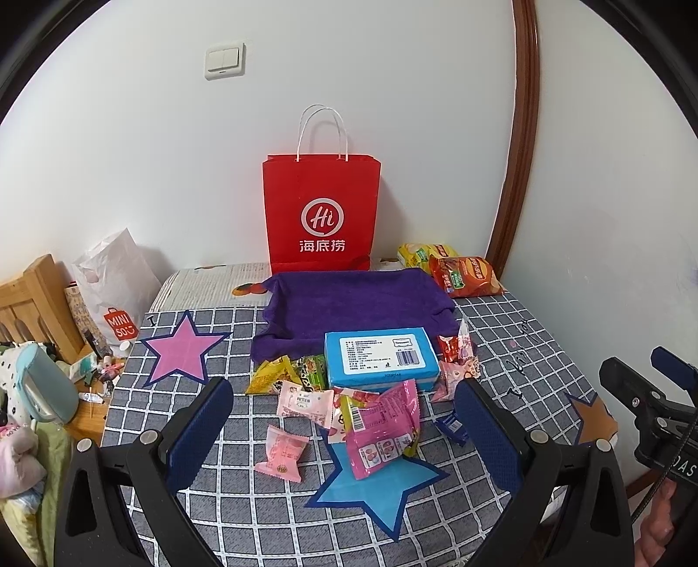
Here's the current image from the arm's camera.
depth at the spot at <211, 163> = 19.5in.
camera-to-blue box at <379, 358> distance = 14.2in.
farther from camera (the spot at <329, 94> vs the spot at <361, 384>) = The spot at <329, 94>.
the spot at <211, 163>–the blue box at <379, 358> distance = 21.4in.
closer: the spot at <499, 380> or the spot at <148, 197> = The spot at <499, 380>.
